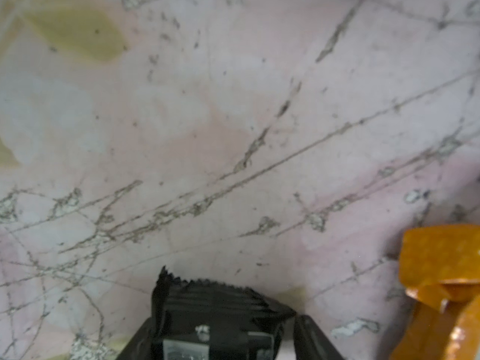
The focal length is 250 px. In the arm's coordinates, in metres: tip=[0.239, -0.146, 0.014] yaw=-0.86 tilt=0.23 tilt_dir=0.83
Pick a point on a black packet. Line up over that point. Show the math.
Black packet: pixel (200, 353)
Where the gripper would land: (228, 331)
Error right in the image ≈ -0.008 m
Error up in the image ≈ 0.009 m (measured parallel to the ground, though from here the point appears below the landing spot)
Image right, in the arm's axes = (cos(yaw), sin(yaw)) = (cos(-0.86), sin(-0.86)) = (0.652, -0.758)
Image up, in the arm's axes = (-sin(yaw), cos(yaw)) = (0.758, 0.652)
Move = error right × image right + error up × image up = -0.008 × (0.652, -0.758) + 0.009 × (0.758, 0.652) = (0.002, 0.012) m
New position = tip + move = (0.239, -0.146) + (0.002, 0.012) = (0.241, -0.134) m
Length of the move = √(0.002² + 0.012²) = 0.012 m
Lined up already (within 0.02 m)? 0.012 < 0.02, so yes
